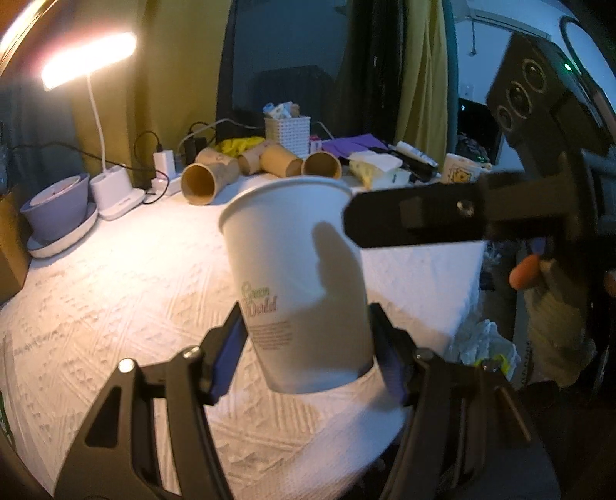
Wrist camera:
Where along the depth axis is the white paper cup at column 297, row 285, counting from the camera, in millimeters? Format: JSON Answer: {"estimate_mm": 85}
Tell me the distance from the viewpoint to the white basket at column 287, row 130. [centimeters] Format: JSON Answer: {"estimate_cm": 55.3}
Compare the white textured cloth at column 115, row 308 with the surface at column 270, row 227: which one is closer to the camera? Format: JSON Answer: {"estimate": "surface at column 270, row 227"}
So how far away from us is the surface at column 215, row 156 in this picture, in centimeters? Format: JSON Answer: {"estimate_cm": 43.1}
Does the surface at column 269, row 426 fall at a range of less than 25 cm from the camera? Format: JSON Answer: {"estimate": true}
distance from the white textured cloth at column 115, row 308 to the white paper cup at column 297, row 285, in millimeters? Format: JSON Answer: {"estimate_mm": 219}
